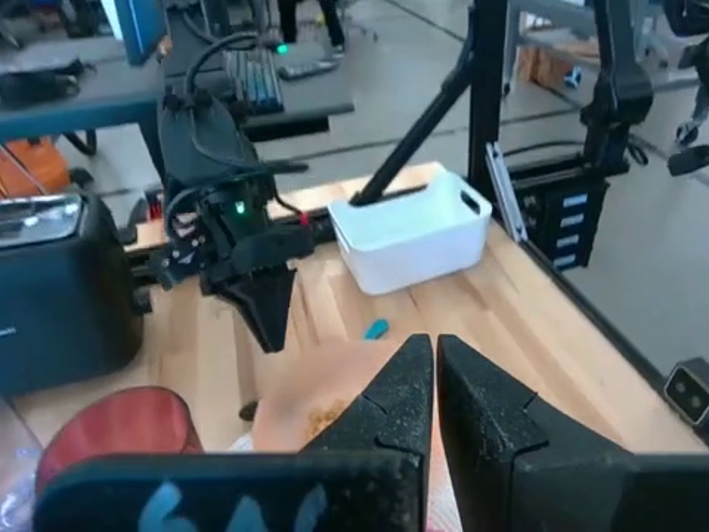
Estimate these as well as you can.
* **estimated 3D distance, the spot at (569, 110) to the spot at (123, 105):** 276.1 cm.
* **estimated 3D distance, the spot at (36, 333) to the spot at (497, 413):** 53.8 cm.
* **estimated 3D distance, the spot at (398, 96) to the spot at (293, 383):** 326.8 cm.
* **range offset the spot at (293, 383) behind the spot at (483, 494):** 39.1 cm.
